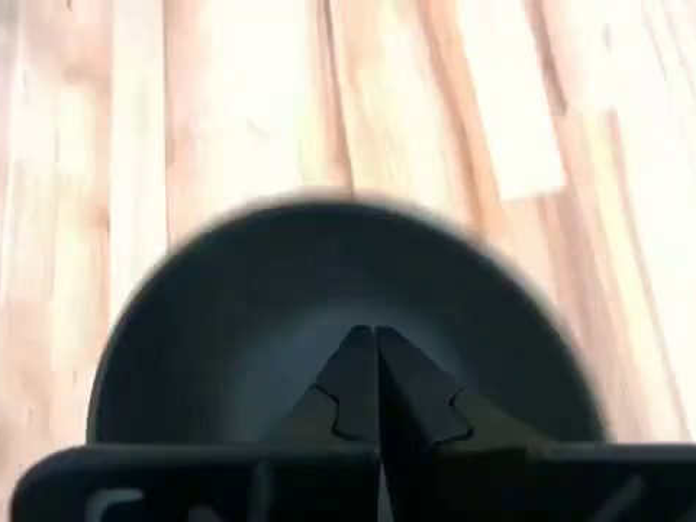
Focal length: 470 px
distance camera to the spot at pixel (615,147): 11.7 inches
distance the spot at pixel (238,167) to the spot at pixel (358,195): 3.6 inches
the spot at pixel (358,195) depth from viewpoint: 12.4 inches
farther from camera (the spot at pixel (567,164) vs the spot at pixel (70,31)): the spot at pixel (70,31)
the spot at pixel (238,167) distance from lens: 13.2 inches
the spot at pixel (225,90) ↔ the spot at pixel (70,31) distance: 6.5 inches
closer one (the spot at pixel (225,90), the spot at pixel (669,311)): the spot at pixel (669,311)
